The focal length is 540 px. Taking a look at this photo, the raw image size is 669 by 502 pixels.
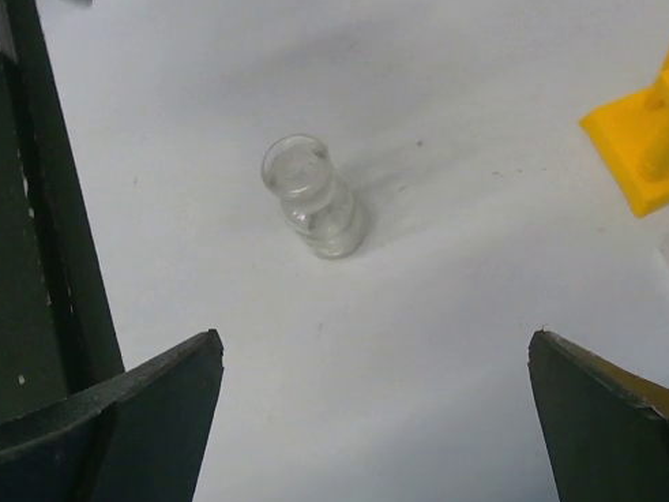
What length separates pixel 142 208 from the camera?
41.4 cm

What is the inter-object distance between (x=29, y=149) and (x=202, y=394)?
0.411 metres

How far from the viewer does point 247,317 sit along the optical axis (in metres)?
0.362

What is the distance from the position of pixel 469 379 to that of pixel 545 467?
0.065 metres

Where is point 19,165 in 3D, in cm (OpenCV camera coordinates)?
(-25.3, -6.8, 45.2)

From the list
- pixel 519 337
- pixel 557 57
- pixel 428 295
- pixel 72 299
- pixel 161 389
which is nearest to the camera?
pixel 161 389

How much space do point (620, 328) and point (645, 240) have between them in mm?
59

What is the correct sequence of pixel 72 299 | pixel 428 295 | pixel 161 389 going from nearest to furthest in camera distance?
pixel 161 389
pixel 428 295
pixel 72 299

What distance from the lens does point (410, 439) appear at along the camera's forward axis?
30.8cm

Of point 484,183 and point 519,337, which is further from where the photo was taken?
point 484,183

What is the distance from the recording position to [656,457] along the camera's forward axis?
3.01 inches

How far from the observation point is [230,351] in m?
0.356

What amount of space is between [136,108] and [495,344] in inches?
13.27

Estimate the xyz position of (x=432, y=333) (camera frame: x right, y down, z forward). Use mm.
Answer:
(61, 52, 328)

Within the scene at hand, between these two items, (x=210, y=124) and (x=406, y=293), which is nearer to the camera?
(x=406, y=293)

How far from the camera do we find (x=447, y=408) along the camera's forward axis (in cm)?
31.0

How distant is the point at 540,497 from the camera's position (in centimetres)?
28.0

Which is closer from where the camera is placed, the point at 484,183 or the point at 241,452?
the point at 241,452

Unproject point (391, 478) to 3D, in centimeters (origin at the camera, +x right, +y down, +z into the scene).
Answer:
(3.3, 13.3, 30.3)

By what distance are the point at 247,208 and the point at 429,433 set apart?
0.201 metres

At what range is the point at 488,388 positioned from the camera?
30.8 cm

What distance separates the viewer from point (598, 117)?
0.338m

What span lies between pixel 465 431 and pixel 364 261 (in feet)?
0.414
